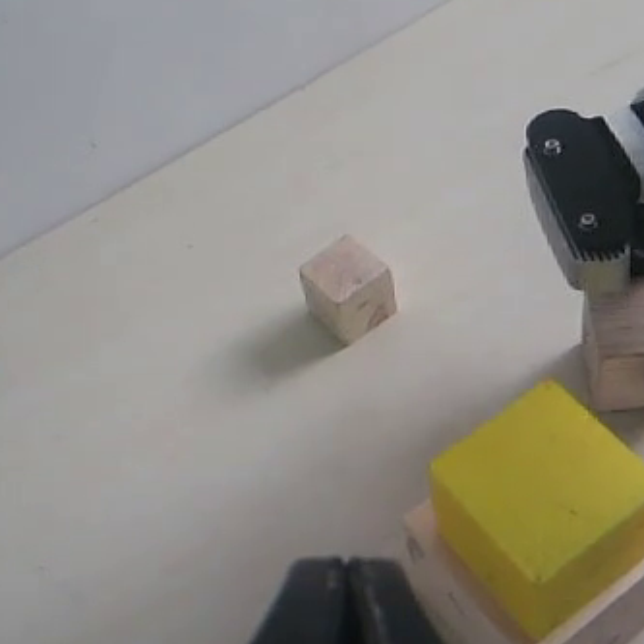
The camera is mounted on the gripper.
If the small wooden cube at (x=345, y=283) and the small wood cube at (x=625, y=323) swapped places, on which side of the small wood cube at (x=625, y=323) would the small wooden cube at (x=345, y=283) then be in the image, right or left?
right
If the small wood cube at (x=625, y=323) were shoved straight toward the small wooden cube at (x=345, y=283), which way would it slide in the camera's view, right or left?
left
If the camera focused exactly on the bright yellow cube at (x=548, y=505), would the small wooden cube at (x=345, y=283) be blurred because it lies in front of the focus or behind the focus?
behind the focus
